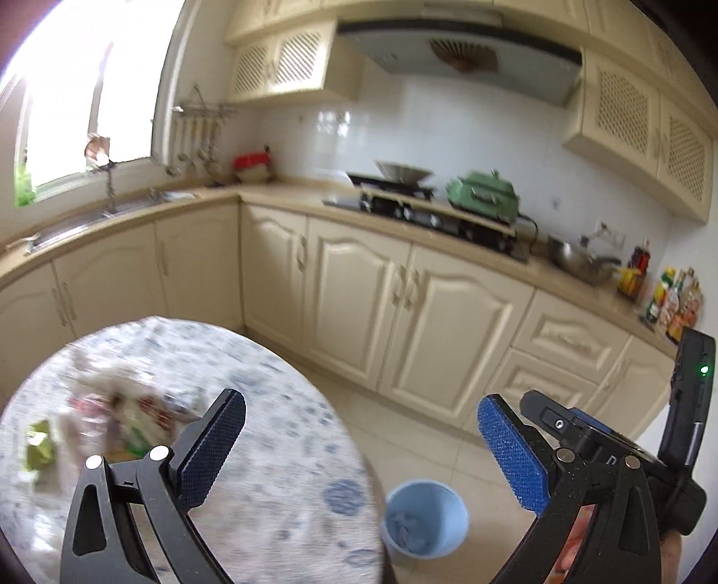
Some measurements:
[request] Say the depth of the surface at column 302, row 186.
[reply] Its depth is about 55.5 in.
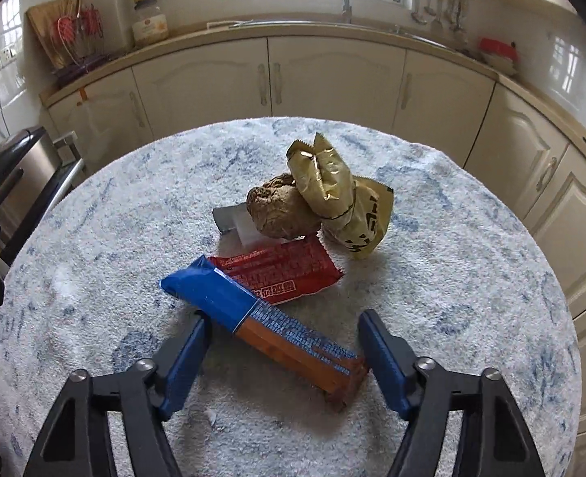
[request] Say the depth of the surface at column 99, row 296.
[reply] Its depth is about 5.1 in.
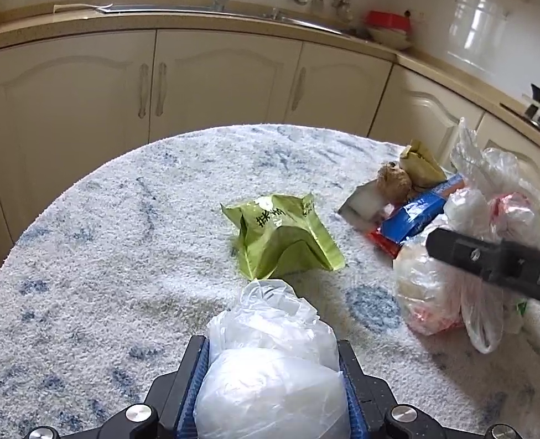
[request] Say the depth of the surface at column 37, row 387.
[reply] Its depth is about 5.1 in.
